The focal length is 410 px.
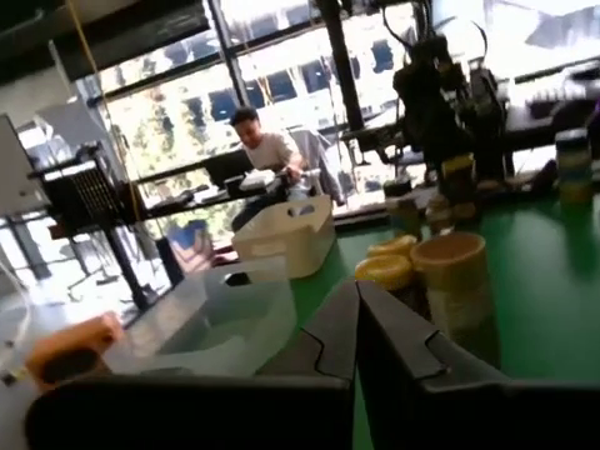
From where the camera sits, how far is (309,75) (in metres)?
3.213

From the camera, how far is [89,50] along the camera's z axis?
350.2cm

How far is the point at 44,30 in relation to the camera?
3.461 metres

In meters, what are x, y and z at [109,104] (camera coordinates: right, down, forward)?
(-1.672, -1.059, 3.626)

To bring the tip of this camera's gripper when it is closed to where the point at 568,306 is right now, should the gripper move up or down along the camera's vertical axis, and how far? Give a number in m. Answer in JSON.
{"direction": "down", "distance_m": 0.059}

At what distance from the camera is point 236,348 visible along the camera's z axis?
1.153 feet

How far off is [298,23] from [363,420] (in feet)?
10.784

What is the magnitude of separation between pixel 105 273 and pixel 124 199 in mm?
1720

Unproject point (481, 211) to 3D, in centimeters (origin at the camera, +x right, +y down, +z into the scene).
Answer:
(29.7, -2.1, 64.5)

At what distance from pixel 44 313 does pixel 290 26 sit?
336.6 centimetres

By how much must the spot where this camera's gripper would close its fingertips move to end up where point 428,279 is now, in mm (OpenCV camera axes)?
(83, 21, 197)

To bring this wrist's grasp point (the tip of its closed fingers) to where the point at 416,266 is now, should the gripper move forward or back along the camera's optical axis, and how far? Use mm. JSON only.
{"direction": "forward", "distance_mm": 206}

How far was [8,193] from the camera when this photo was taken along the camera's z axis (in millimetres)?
3927

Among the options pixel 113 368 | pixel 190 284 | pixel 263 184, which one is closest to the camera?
pixel 113 368

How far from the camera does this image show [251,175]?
216.6cm

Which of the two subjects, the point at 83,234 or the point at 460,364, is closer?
the point at 460,364

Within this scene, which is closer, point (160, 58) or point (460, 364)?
point (460, 364)

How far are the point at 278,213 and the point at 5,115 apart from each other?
403.2 centimetres

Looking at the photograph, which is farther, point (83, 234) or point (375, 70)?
point (375, 70)

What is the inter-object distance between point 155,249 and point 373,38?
2297mm

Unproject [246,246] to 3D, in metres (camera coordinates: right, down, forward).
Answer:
(-0.083, 0.034, 0.640)

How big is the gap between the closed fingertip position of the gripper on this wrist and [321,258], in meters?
0.552

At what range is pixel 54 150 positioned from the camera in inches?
148.52

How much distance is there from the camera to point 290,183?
2325 millimetres

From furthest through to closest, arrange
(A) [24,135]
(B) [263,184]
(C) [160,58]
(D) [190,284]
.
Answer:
(A) [24,135] → (C) [160,58] → (B) [263,184] → (D) [190,284]

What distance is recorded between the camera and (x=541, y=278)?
439 millimetres

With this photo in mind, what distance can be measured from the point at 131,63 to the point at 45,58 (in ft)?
2.525
